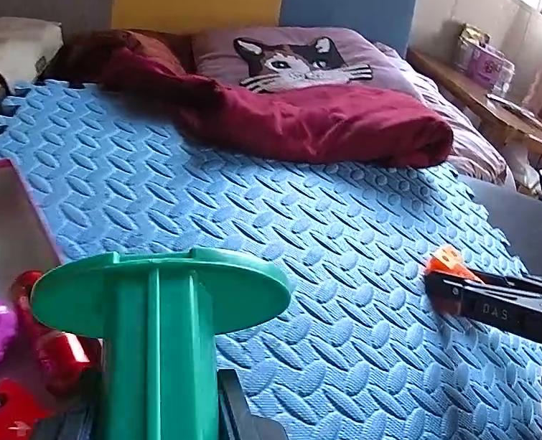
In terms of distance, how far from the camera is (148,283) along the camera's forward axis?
0.103 m

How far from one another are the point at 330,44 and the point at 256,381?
2.603 ft

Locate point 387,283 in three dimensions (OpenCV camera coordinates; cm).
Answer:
(9.1, 4.7, 33.1)

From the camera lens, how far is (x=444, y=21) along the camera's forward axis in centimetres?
138.7

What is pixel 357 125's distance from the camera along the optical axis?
17.90 inches

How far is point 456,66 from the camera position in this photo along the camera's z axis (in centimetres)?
143.1

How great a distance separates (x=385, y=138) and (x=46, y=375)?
401mm

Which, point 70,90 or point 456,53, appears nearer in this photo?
point 70,90

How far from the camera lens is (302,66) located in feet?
2.654

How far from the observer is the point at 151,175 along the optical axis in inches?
13.56

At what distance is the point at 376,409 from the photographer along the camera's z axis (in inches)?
9.27

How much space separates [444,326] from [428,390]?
6.9 cm

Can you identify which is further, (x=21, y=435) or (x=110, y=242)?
(x=110, y=242)

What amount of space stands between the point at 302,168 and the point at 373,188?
0.079 metres

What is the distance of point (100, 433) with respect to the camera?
8.2 cm

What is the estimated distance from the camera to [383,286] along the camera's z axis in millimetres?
326

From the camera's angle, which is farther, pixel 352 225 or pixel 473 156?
pixel 473 156

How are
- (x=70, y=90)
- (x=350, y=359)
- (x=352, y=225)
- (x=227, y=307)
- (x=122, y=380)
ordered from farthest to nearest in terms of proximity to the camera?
(x=70, y=90) > (x=352, y=225) > (x=350, y=359) > (x=227, y=307) > (x=122, y=380)

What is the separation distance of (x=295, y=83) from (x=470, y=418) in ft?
2.092

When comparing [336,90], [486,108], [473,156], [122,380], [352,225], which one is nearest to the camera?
[122,380]

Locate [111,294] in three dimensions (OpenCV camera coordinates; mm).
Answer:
(-39, 18, 103)

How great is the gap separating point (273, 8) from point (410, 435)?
37.40 inches

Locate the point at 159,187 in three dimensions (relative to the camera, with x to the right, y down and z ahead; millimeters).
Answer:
(-86, -26, 335)
